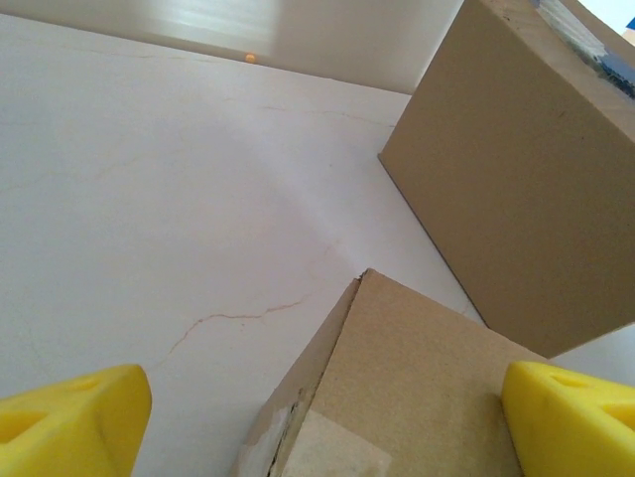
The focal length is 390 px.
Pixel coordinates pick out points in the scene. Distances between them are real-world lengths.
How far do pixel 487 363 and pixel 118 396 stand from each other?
0.09 meters

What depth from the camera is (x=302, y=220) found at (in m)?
0.30

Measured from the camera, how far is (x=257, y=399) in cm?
21.8

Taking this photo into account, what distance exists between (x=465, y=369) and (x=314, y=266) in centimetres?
18.5

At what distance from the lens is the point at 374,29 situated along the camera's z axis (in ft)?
1.42

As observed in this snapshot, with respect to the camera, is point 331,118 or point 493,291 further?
point 331,118

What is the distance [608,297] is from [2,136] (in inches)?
15.76

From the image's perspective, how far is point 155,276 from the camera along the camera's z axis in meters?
0.24

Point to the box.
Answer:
[407,378]

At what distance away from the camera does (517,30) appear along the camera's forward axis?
243 millimetres

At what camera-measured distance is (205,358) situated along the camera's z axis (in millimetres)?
221

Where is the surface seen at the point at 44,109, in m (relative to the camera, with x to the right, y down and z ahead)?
(-0.201, -0.094, 0.283)

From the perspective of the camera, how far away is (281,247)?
10.93 inches

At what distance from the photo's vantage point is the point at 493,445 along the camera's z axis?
0.282 feet

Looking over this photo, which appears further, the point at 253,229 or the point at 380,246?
the point at 380,246

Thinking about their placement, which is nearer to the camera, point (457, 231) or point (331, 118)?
point (457, 231)

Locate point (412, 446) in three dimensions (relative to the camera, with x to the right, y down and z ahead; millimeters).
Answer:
(20, 43, 80)

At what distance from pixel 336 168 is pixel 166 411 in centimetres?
22.6
